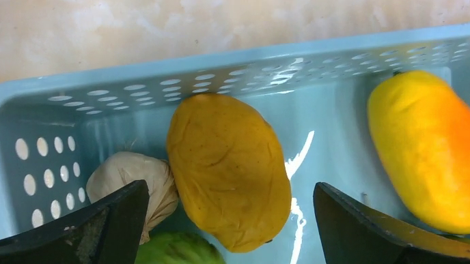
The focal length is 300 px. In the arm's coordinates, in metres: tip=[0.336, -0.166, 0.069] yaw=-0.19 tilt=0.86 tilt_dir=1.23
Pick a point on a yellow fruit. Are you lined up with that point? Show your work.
Yellow fruit: at (224, 148)
Going straight down, the gripper lands at: (228, 190)
Error right in the picture ~ -0.003 m
Error up in the picture ~ 0.021 m
Picture right, in the arm's axes = (cos(yaw), sin(yaw)) = (cos(-0.19), sin(-0.19)) = (0.982, -0.189)
Picture up, in the arm's axes = (-sin(yaw), cos(yaw)) = (0.189, 0.982)
Move = error right * picture right + error up * picture up = -0.003 * (0.982, -0.189) + 0.021 * (0.189, 0.982) = (0.001, 0.021) m
Goal = tip + move = (0.336, -0.166) + (0.001, 0.021) = (0.337, -0.145) m
Distance to move = sqrt(0.001**2 + 0.021**2) = 0.021 m
Lined up (within 0.02 m)? 0.021 >= 0.02, so no
